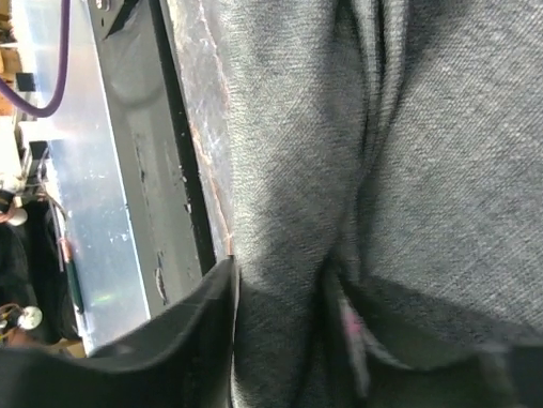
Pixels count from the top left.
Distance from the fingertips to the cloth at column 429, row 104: 0.075 metres.
